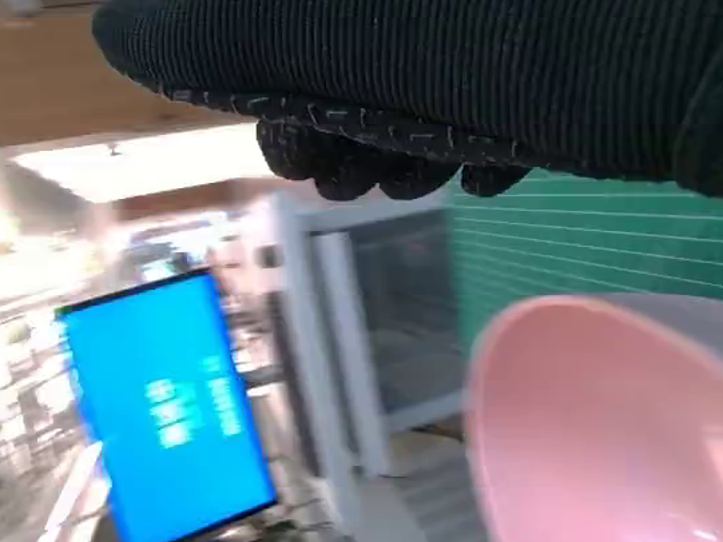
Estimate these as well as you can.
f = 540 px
What's the camera depth reading for the surface at (x=561, y=274)?
A) 6 in
B) 13 in
B
For this image, is the camera closer to the surface at (x=612, y=283) or not, when compared with the surface at (x=580, y=455)?
A) Yes
B) No
B
Estimate the distance between the camera and the surface at (x=643, y=519).
A) 8 in
B) 16 in
A
I need to know if the surface at (x=512, y=431) is closer than 20 in to the camera.
A) No
B) Yes
B
Give the depth of the surface at (x=623, y=506) relative to the camera.
A) 8 in
B) 4 in
A
Work out how far the surface at (x=606, y=442) is from the camera's viewpoint.
A) 15 in
B) 27 in
C) 4 in
D) 8 in
D
Tell me the distance between the surface at (x=612, y=283) and the surface at (x=606, y=442).
A) 4 in
B) 3 in
A
